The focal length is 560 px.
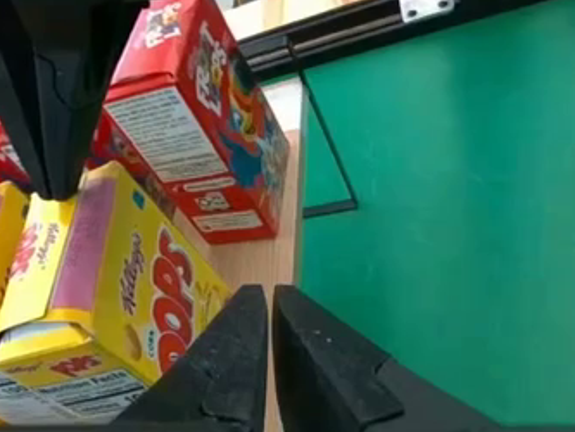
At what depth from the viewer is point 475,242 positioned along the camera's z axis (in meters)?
0.440

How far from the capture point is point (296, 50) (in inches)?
25.01

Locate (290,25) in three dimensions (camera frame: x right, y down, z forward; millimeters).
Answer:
(3, -227, 667)

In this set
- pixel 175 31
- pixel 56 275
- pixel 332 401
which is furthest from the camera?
pixel 175 31

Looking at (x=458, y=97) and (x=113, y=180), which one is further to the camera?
(x=458, y=97)

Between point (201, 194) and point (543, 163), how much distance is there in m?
0.302

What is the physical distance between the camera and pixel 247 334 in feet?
0.268

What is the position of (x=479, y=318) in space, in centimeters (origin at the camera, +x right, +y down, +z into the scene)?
(13.1, 7.1, 40.5)

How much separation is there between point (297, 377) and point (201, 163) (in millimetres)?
192

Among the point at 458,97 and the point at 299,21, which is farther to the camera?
the point at 299,21

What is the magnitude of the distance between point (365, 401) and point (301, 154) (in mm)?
290

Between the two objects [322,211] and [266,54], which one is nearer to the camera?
[322,211]

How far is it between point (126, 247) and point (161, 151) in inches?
3.11

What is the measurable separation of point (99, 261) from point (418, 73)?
0.462 metres

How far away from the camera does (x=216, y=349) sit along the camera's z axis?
2.96 inches

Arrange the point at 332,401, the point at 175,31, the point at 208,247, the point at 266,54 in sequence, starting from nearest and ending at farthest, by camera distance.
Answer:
the point at 332,401
the point at 175,31
the point at 208,247
the point at 266,54

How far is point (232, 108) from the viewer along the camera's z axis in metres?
0.275

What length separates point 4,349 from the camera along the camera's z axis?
16.2cm

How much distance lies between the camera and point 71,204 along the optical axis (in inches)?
7.33

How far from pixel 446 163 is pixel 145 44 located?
1.047 feet

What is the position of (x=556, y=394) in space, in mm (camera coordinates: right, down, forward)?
(162, 108, 361)

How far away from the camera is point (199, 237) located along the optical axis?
0.325 metres

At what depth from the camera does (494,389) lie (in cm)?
37.4
